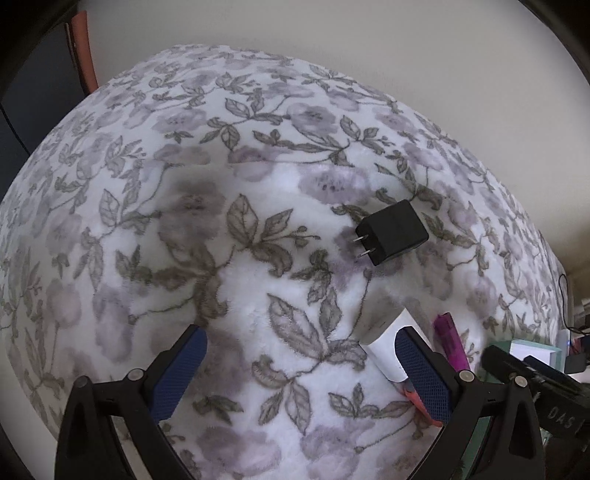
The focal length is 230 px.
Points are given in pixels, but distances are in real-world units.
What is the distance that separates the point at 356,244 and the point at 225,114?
0.22 m

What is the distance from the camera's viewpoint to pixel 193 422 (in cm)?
12.0

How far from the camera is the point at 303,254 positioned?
0.582 ft

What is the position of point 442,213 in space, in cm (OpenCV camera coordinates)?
(16.1, -5.3, 21.5)

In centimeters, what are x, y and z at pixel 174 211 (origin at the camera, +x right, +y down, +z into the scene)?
(-10.6, -4.1, 17.1)

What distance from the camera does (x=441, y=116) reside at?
29.0 centimetres

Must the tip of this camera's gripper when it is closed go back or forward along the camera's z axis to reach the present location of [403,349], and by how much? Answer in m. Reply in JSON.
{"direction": "back", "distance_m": 0.030}

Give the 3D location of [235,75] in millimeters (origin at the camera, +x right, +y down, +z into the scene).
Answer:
(-101, -295, 262)

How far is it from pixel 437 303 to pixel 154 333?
24.4 cm

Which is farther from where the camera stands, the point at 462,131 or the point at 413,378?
the point at 462,131

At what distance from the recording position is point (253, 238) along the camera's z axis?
175 mm

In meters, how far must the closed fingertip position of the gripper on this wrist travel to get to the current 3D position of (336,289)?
0.05

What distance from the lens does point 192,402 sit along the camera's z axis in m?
0.13

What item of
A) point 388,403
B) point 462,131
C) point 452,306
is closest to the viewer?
point 388,403

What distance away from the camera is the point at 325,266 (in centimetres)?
17.7

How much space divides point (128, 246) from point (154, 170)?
0.08 metres

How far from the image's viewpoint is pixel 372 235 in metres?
0.17

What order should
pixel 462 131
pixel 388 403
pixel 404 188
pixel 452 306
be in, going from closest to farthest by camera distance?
pixel 388 403 < pixel 452 306 < pixel 404 188 < pixel 462 131

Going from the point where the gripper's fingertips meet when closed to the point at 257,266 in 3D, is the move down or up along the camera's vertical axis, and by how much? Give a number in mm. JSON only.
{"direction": "up", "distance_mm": 30}

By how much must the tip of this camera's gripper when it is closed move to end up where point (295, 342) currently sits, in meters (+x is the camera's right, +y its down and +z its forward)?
(-0.002, 0.024, 0.024)

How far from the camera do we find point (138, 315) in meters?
0.14

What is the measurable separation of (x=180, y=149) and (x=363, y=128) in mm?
222

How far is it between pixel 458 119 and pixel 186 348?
487 millimetres

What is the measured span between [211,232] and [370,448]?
0.22 meters

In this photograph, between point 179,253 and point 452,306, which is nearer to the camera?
point 179,253

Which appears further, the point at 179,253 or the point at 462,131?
the point at 462,131

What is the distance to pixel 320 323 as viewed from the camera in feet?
0.53
